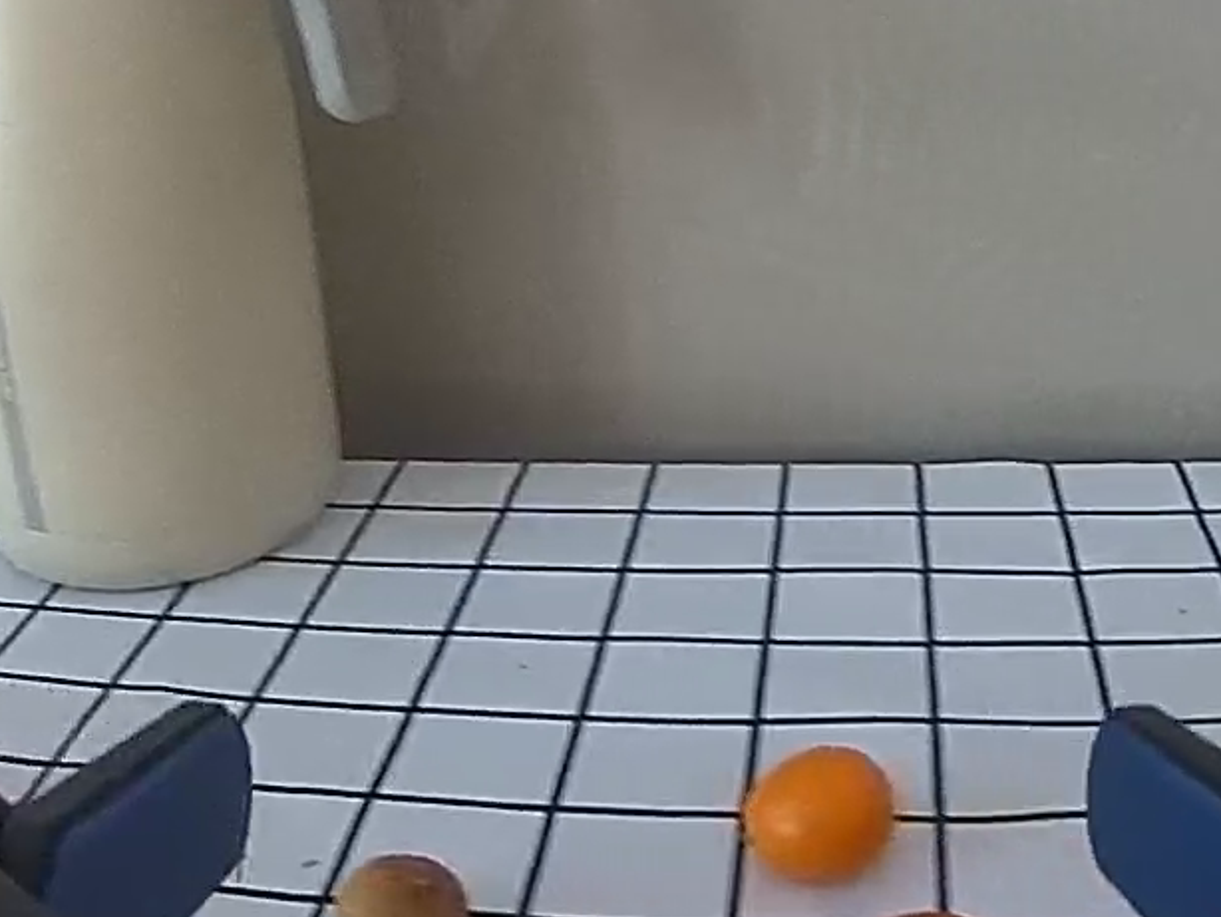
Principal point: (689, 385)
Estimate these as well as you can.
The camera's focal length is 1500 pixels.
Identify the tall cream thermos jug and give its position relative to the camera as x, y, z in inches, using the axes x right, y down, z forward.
[-6.6, -2.4, 16.4]
